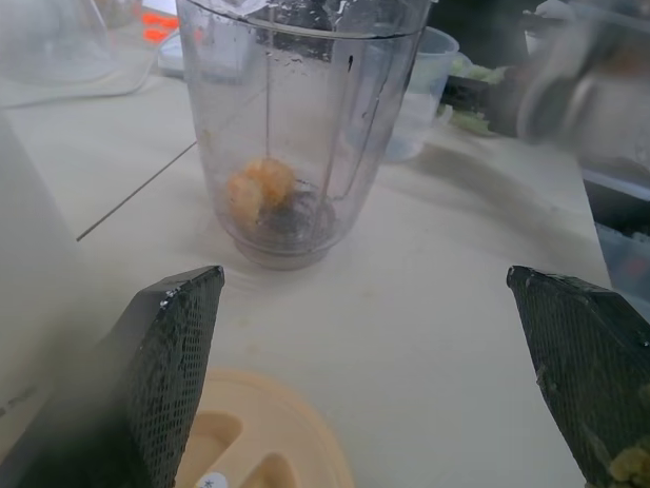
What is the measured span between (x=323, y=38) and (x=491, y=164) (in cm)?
33.0

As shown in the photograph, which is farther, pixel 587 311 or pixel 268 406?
pixel 268 406

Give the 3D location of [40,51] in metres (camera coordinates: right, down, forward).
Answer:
(-0.316, -0.214, 0.459)

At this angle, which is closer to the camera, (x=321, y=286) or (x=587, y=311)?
(x=587, y=311)

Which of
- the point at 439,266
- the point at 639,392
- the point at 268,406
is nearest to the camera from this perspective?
the point at 639,392

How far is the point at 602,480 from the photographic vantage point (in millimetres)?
66

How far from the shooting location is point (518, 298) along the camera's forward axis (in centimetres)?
9.5

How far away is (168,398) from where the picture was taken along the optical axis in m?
0.068

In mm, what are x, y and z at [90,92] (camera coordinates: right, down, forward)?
(-250, -162, 440)

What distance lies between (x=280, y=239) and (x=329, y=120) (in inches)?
3.62

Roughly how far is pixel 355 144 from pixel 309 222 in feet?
0.198

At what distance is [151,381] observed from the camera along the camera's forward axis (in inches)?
2.45

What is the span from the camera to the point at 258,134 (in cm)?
21.5

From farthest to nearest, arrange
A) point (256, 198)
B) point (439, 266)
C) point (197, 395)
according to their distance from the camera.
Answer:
point (439, 266) > point (256, 198) > point (197, 395)

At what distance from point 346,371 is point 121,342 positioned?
183 mm

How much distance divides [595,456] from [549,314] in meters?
0.026

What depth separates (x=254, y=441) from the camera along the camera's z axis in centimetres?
17.4

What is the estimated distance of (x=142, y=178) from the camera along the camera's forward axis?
34.1cm

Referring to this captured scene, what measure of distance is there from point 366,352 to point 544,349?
0.549 ft

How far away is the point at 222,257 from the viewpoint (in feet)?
0.953

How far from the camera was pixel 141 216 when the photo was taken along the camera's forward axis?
1.009ft

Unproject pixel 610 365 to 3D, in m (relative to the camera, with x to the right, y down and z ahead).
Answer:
(0.045, 0.019, 0.064)
